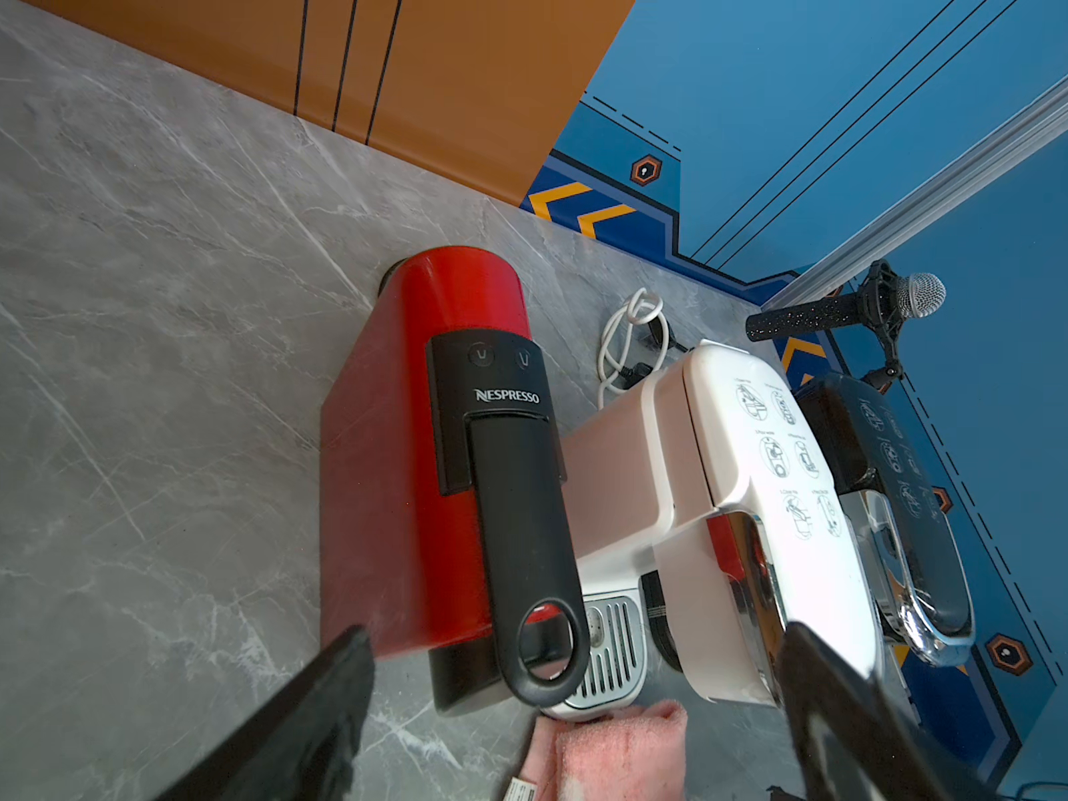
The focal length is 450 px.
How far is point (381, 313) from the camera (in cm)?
25.7
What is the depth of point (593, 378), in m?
0.55
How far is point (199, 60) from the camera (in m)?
0.44
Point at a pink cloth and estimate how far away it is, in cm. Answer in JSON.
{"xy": [617, 757], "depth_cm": 32.7}
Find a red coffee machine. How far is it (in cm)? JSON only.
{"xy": [448, 560], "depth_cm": 18.5}
